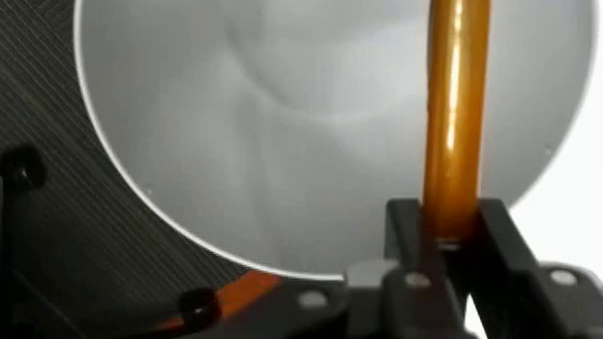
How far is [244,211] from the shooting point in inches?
11.31

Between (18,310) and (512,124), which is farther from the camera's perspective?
(18,310)

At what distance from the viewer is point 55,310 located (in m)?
1.28

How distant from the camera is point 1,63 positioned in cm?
109.5

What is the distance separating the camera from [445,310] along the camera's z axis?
0.386ft

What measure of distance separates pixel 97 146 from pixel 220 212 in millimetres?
916

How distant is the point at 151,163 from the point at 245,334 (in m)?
0.17

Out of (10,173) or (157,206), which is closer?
(157,206)

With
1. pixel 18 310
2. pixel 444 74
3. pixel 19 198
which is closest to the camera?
pixel 444 74

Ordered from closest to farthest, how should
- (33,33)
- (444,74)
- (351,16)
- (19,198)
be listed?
(444,74) < (351,16) < (33,33) < (19,198)

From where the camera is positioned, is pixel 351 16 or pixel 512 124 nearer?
pixel 512 124

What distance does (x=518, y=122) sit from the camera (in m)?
0.27

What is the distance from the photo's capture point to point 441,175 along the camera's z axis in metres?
0.16

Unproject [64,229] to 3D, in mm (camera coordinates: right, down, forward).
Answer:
(-389, 99, 1214)

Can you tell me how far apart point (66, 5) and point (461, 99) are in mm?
1001

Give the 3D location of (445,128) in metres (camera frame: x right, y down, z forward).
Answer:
(0.030, -0.009, 0.155)

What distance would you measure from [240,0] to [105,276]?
1041 mm

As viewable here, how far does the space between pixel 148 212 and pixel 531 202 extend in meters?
0.94

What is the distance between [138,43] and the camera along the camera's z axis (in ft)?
0.86

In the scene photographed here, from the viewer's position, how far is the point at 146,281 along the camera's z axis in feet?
4.14

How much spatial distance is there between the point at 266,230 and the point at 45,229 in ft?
3.33

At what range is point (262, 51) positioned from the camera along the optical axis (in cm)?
30.2

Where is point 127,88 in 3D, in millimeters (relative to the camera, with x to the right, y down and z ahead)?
(-61, -29, 260)
